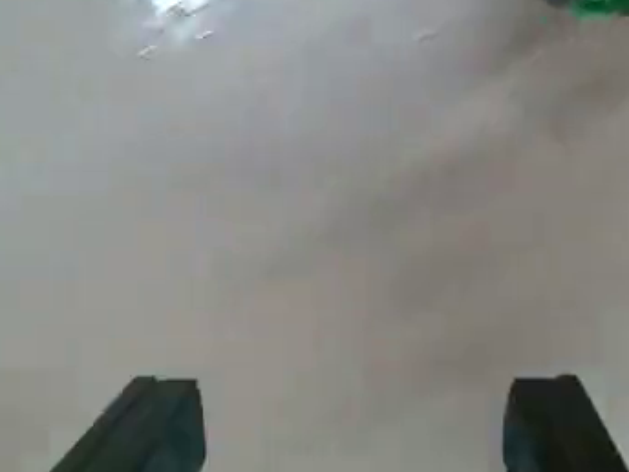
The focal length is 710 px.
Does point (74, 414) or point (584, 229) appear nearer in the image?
point (584, 229)

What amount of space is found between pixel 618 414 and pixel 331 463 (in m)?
0.253

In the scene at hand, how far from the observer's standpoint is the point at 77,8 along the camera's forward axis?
524 mm

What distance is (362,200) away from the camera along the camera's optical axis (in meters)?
0.553

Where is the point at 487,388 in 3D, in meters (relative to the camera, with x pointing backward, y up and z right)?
(-0.599, -0.129, 0.147)

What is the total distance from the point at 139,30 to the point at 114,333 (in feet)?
0.818

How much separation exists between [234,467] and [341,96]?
0.340 metres

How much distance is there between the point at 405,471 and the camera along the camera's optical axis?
63.5 centimetres

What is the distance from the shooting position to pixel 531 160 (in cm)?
52.7

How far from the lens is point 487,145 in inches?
20.74

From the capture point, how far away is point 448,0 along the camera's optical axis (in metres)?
0.492

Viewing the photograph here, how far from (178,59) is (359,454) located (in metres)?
0.364

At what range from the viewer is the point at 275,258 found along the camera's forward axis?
1.893ft

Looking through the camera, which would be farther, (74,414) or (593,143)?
(74,414)

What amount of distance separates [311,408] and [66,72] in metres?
0.334

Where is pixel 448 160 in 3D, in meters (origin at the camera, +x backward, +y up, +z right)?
(-0.534, 0.058, 0.103)

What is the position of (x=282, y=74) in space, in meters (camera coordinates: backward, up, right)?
(-0.524, 0.120, -0.023)

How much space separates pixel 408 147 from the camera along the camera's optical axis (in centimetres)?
53.4

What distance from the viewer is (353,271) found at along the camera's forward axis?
0.574 metres

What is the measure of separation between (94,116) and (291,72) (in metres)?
0.154

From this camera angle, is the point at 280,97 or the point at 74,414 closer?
the point at 280,97
